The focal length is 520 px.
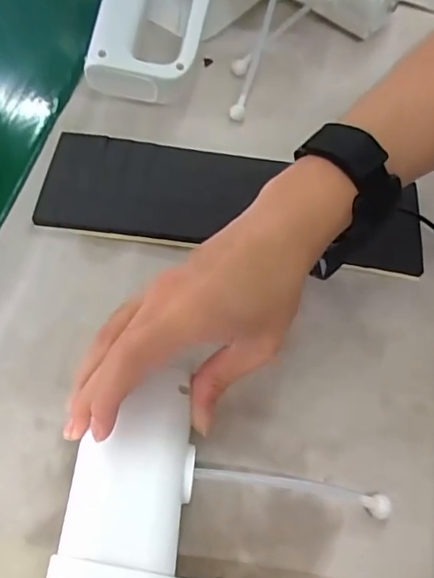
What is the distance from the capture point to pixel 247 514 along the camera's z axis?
1.005 feet

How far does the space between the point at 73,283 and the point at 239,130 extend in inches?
7.95

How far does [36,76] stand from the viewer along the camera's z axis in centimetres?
158.3

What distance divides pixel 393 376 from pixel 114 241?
8.94 inches

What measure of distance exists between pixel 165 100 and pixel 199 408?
0.305 metres

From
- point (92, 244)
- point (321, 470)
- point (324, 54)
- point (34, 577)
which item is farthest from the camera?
point (324, 54)

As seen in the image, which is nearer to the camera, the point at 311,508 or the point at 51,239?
the point at 311,508

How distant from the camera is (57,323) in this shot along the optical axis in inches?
14.28

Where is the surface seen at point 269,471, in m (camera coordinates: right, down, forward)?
(0.033, 0.115, 0.322)

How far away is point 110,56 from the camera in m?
0.417

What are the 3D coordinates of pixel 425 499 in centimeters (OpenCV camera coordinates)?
(12.8, 12.9, 31.7)

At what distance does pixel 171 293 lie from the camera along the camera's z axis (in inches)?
10.67

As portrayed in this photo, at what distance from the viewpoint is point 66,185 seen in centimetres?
41.9

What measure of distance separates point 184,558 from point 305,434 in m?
0.107

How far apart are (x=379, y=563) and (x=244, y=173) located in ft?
0.982

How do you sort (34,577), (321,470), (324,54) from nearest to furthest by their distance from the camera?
(34,577) → (321,470) → (324,54)

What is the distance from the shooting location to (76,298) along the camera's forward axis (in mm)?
372

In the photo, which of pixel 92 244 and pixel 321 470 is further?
pixel 92 244

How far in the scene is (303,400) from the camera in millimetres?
350

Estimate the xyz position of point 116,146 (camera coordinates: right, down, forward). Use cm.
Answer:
(-8.4, -11.8, 43.8)

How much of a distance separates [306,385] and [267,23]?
0.372 metres

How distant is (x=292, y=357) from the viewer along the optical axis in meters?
0.366

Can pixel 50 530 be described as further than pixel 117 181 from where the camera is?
No
